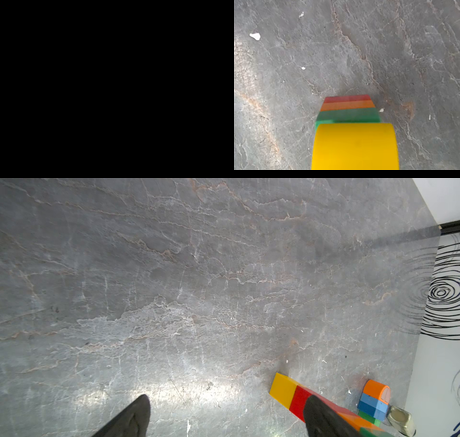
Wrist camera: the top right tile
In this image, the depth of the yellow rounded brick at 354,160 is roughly 3.2 inches.
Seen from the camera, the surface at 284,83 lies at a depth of 9.4 inches.
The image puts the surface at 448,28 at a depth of 9.1 inches.
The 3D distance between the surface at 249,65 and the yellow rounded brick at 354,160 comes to 7.5 inches.
